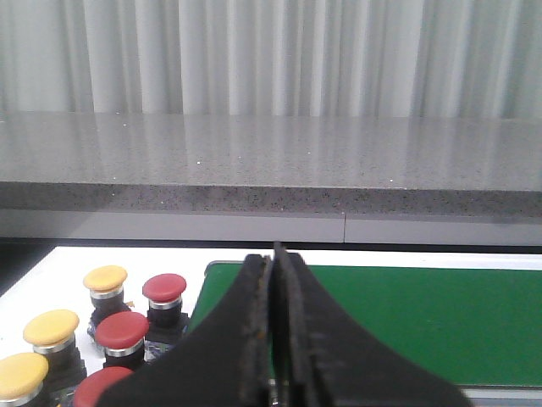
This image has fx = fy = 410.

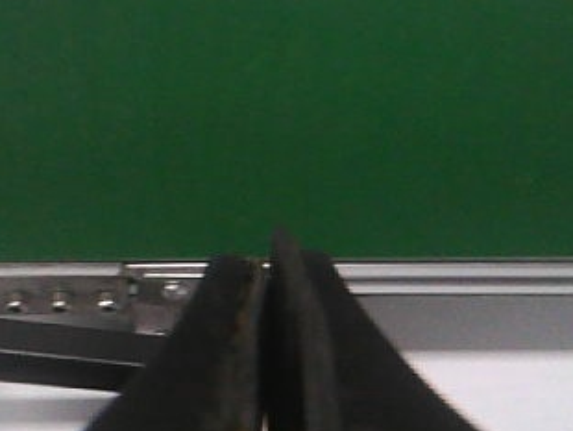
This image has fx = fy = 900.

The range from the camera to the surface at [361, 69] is 35 cm.
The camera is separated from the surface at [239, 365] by 9 cm.
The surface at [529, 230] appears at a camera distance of 32 cm.
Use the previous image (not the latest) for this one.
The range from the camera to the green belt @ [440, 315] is 34 cm.
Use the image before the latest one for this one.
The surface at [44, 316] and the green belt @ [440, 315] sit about 31 cm from each other.
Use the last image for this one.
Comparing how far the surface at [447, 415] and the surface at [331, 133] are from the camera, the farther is the surface at [331, 133].
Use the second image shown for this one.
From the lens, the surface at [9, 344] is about 29 cm away.
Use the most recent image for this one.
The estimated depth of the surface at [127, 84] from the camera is 33 cm.
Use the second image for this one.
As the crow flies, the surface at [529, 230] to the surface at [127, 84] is 15 cm.
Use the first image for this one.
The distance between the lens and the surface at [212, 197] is 57 cm.
